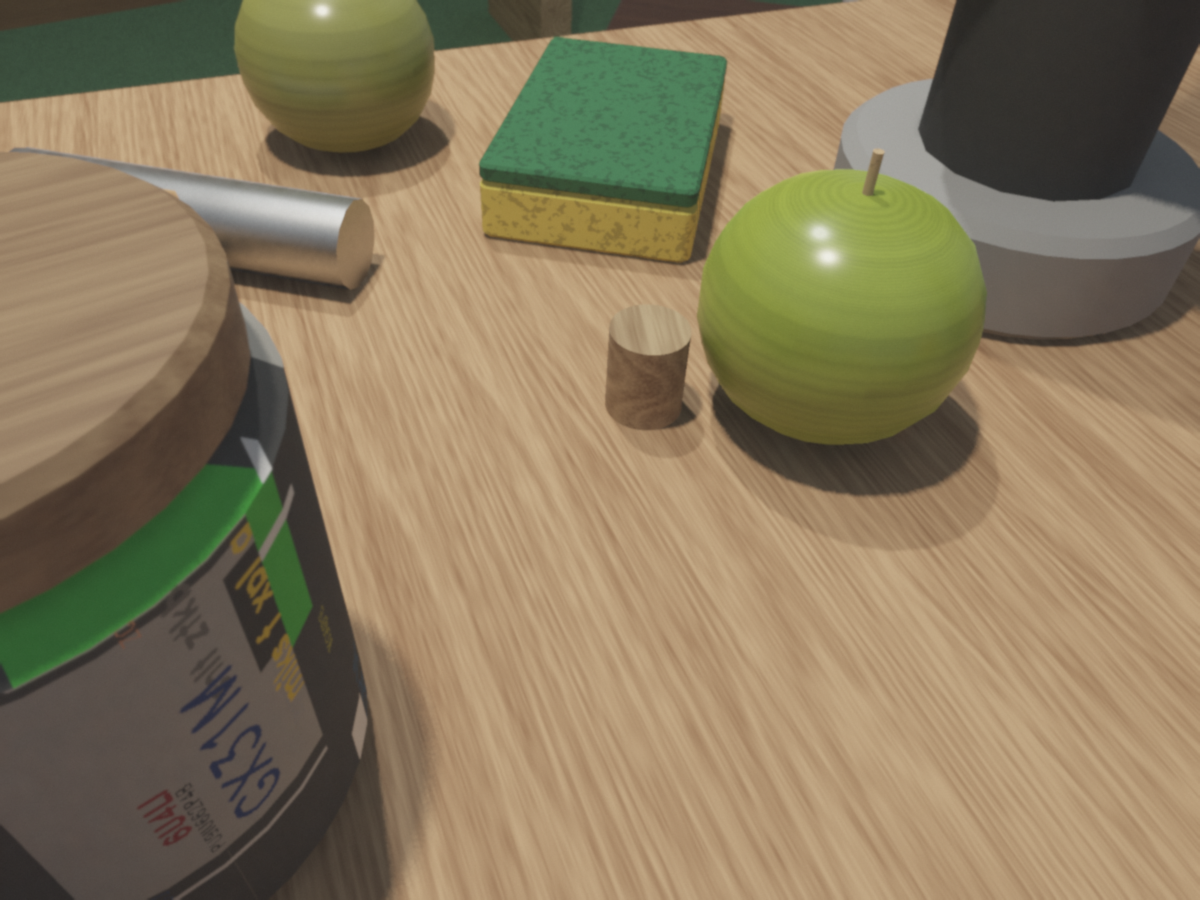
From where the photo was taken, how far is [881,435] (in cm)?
22.2

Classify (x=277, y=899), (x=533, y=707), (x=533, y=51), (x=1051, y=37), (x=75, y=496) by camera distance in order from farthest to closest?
(x=533, y=51)
(x=1051, y=37)
(x=533, y=707)
(x=277, y=899)
(x=75, y=496)

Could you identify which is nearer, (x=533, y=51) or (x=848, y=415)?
(x=848, y=415)

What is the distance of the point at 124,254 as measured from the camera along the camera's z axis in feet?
0.369

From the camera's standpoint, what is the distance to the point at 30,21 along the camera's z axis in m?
2.620

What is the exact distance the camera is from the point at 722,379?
227 millimetres

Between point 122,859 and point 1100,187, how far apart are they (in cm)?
28.4

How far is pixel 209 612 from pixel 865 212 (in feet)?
0.519

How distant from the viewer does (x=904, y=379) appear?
0.671 ft

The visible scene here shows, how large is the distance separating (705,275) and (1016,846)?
0.453 ft

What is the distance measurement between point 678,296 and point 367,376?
9.8 cm

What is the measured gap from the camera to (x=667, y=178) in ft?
0.937

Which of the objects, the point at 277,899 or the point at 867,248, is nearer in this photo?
the point at 277,899

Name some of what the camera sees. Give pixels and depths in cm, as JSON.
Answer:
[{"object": "sponge", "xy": [606, 150], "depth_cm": 29.7}]

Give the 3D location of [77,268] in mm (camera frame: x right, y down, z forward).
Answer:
(-62, -22, 110)

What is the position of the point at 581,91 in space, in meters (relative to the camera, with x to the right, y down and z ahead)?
(-0.007, -0.126, 0.327)

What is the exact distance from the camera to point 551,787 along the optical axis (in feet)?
0.571

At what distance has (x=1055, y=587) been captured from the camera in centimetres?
21.3
